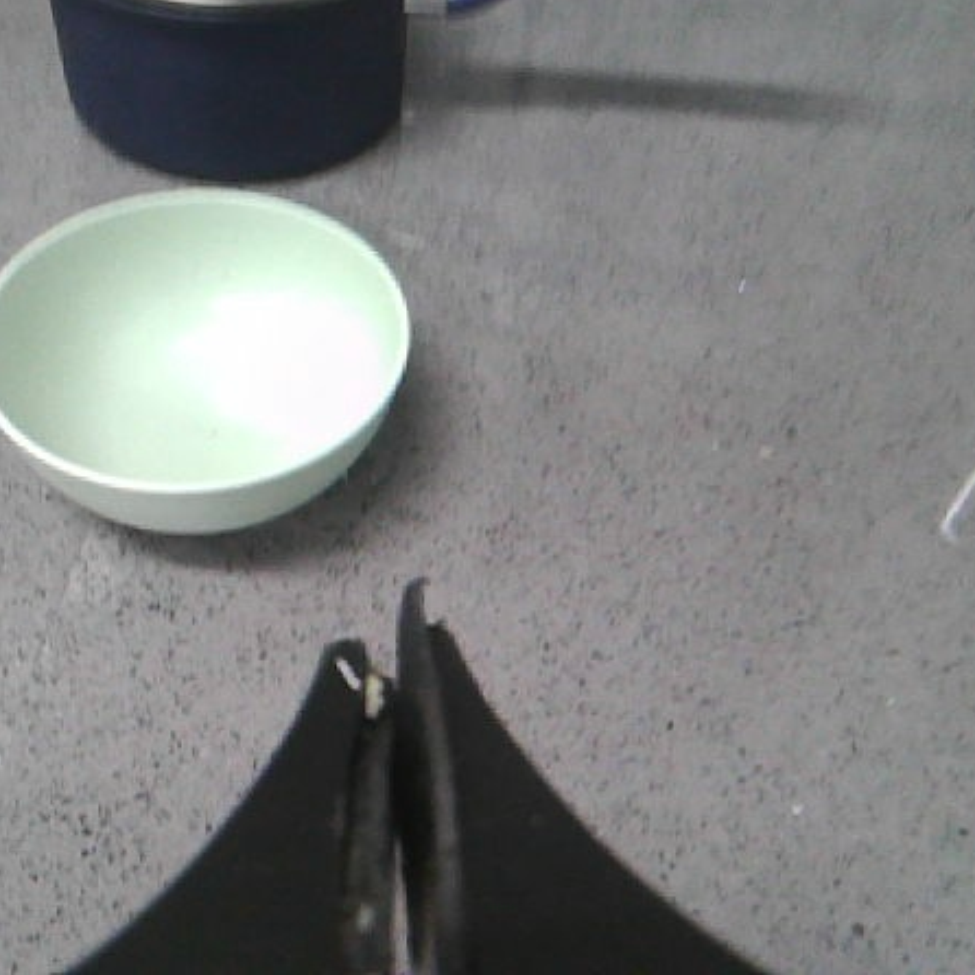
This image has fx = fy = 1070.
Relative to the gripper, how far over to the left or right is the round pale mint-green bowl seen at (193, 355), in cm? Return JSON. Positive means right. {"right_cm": -7.1}
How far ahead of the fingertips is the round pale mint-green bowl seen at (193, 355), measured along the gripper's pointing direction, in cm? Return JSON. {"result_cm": 28.2}
